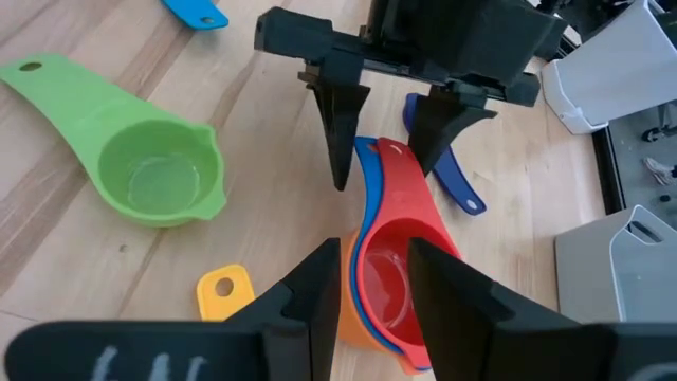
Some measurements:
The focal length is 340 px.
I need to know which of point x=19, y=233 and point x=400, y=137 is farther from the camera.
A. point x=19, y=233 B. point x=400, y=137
B. point x=400, y=137
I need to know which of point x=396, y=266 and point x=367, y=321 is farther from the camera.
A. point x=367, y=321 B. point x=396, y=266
B. point x=396, y=266
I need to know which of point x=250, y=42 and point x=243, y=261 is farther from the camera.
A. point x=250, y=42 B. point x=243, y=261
A. point x=250, y=42
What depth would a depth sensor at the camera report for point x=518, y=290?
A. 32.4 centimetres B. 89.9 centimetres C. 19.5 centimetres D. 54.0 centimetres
A. 32.4 centimetres
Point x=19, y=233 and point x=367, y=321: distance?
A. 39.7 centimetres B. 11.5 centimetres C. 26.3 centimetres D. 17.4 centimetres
D. 17.4 centimetres
